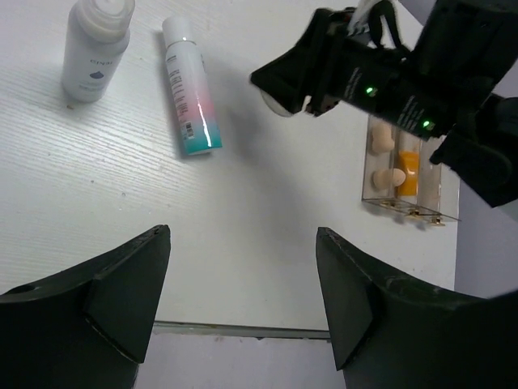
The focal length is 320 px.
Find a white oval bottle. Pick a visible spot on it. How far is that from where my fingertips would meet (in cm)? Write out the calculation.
Where the fingertips would meet: at (241, 233), depth: about 14.9 cm
White oval bottle: at (98, 32), depth: about 22.2 cm
Ahead = object depth - fingertip depth = 22.2 - 14.9 = 7.3 cm
Right of the fingertips: about -10.4 cm
Down from the fingertips: about -13.3 cm
Total distance = sqrt(ahead^2 + right^2 + down^2) = sqrt(7.3^2 + (-10.4)^2 + (-13.3)^2) = 18.4 cm
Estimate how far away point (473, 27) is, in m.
0.216
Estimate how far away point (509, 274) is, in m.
0.713
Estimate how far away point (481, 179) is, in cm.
25.0
